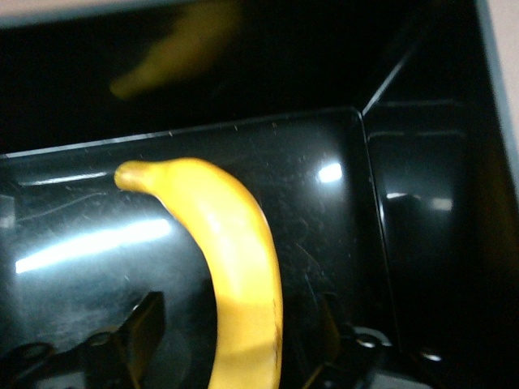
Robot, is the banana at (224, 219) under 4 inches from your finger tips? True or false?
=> true
